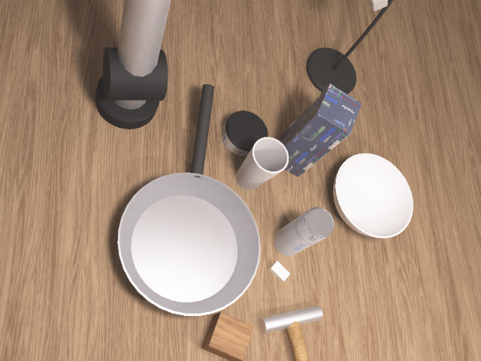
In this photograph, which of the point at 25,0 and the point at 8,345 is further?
the point at 25,0

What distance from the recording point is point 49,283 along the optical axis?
31.24 inches

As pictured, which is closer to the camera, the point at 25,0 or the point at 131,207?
the point at 131,207

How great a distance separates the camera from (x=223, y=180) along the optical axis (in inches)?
37.75

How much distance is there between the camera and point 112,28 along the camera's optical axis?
0.993 meters

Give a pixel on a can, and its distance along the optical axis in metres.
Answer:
[243,132], 0.969 metres

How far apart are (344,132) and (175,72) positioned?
36.1 centimetres

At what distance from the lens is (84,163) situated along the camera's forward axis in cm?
88.0

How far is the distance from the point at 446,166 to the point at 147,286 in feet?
2.375

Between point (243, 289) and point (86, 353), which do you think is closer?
point (86, 353)

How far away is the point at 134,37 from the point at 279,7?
49.7 centimetres

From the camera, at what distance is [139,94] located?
84.6 centimetres

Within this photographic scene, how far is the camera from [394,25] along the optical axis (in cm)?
127.2

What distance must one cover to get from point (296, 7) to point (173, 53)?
33.4 centimetres

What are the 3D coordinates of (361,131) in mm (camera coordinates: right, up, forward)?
(259, 106, 1115)

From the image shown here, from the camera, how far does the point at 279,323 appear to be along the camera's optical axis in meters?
0.869

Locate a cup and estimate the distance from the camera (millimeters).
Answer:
(267, 159), 939 millimeters

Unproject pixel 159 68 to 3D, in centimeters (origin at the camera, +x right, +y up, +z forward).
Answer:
(-13.0, 18.0, 83.7)

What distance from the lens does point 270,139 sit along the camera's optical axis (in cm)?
89.2
